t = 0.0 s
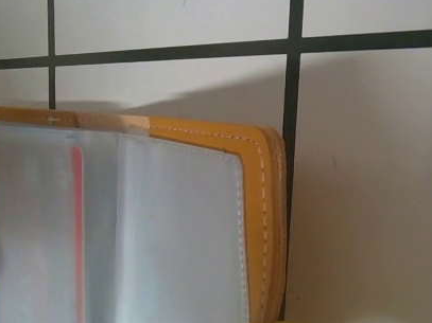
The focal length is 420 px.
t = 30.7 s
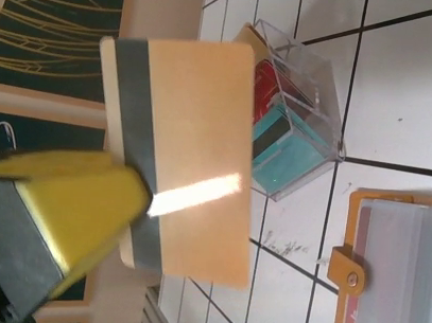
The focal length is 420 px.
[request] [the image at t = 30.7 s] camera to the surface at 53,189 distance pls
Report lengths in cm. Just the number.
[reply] 14.5
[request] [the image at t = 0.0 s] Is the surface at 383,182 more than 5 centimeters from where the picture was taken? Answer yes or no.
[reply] Yes
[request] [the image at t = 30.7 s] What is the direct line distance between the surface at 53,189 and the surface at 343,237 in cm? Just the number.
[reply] 22.4
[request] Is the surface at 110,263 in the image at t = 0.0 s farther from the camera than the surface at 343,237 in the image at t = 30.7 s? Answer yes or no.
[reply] No
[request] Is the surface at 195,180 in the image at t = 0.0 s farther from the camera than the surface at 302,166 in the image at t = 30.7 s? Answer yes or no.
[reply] No
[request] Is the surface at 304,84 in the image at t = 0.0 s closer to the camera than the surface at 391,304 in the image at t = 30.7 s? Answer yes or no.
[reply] Yes
